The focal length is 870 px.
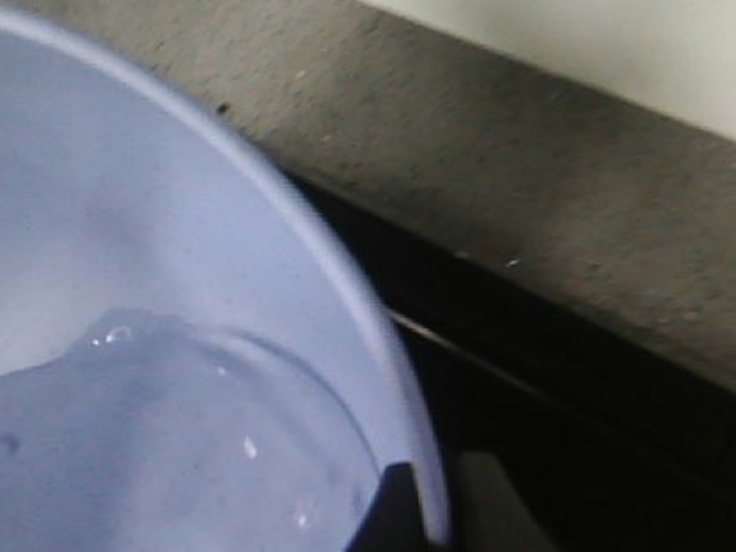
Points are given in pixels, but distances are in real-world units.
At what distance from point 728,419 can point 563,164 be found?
0.446 ft

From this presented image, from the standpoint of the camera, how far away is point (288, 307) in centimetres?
14.0

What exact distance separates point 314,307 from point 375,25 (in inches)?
13.62

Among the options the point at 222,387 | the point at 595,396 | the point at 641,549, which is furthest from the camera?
the point at 595,396

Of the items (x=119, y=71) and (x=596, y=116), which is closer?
(x=119, y=71)

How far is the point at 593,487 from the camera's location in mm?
330

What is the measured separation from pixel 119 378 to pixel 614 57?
27.8cm

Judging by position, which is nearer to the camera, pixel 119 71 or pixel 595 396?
pixel 119 71

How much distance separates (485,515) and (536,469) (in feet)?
0.833

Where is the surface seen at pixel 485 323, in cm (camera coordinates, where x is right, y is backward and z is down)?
(5.0, -36.8, 2.1)

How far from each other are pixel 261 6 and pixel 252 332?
14.61 inches

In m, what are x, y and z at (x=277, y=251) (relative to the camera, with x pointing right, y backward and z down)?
(-0.014, -0.134, -0.004)

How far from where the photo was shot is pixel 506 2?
1.221 ft

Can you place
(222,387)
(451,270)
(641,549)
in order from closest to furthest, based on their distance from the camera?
(222,387) < (641,549) < (451,270)

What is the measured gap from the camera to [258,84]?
18.28 inches

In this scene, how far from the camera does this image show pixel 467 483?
10.4 cm

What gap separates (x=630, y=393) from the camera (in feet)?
1.110

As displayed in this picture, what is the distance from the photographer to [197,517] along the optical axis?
152 millimetres

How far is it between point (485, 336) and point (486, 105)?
0.394 feet

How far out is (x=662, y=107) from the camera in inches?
14.86

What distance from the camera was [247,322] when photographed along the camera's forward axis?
0.484ft

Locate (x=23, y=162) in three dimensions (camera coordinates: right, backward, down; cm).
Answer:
(-5.3, -14.2, -1.8)

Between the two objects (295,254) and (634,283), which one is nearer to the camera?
(295,254)
